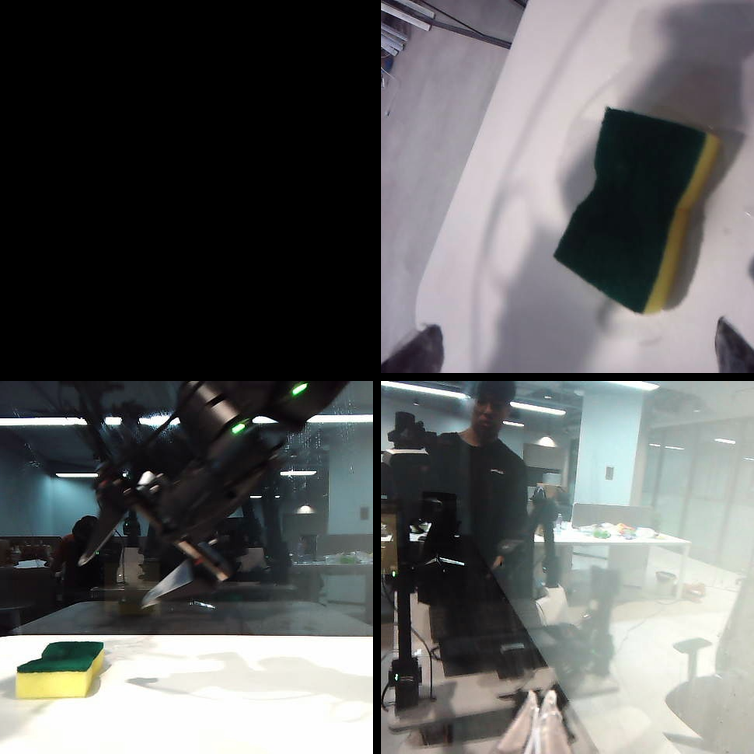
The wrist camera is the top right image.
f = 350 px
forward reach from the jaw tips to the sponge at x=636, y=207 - 0.103 metres
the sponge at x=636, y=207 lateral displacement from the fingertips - 0.020 metres to the right
